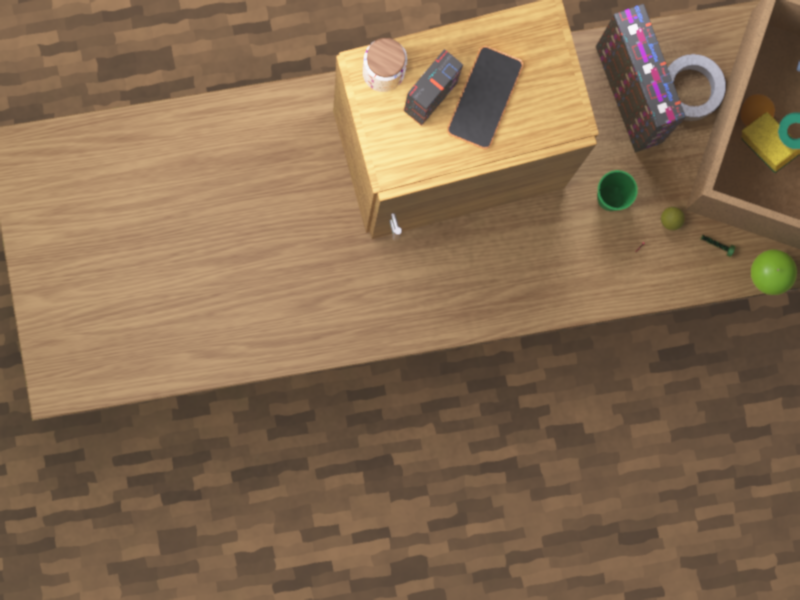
At what distance from the camera does the cup at (616, 190) appear?
(1) 2.28 m
(2) 4.94 m
(2) 4.94 m
is the camera less than 7.5 m away from the box at (433, 87)
(1) Yes
(2) No
(1) Yes
What's the distance to the point at (576, 527) from the camera position?
(1) 5.52 m
(2) 9.48 m
(1) 5.52 m
Distance of the point at (96, 279) from the lens?
(1) 2.48 m
(2) 4.90 m
(2) 4.90 m
